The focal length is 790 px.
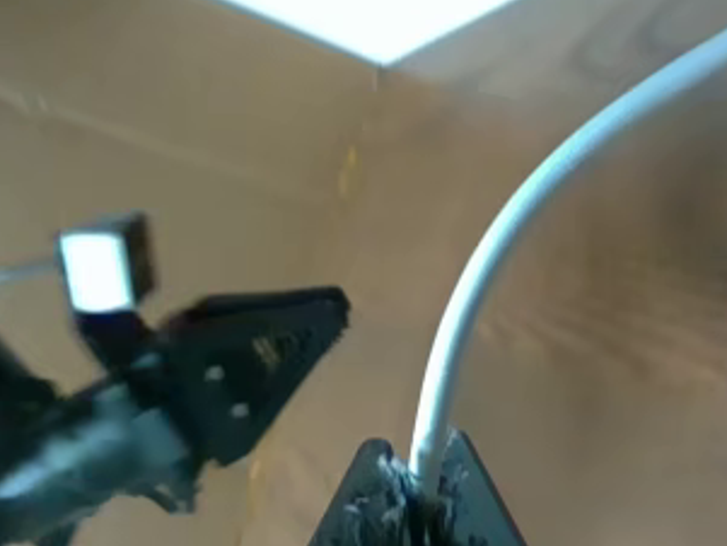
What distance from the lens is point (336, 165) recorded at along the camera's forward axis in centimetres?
112.9

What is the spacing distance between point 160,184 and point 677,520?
79.7 cm

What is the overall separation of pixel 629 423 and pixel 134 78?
79.3 centimetres

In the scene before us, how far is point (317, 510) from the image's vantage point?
2.944 ft

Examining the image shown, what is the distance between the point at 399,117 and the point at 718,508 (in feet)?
2.294

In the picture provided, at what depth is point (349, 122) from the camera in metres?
1.132

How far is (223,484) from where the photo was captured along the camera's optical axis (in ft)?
3.640

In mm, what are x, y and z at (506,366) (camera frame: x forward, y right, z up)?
(625, 114, -73)

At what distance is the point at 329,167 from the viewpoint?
1.127 m

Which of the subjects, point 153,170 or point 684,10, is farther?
point 153,170

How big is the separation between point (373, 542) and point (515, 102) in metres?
0.701

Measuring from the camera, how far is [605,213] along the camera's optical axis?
561 mm

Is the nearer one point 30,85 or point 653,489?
point 653,489

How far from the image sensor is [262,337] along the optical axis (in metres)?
0.369

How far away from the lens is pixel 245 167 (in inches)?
42.66

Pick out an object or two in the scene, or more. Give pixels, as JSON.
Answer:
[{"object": "white cable", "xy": [460, 327]}]

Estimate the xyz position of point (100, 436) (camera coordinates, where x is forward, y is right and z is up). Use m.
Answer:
(0.385, -0.125, -0.077)

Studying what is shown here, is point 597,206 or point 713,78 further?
point 597,206
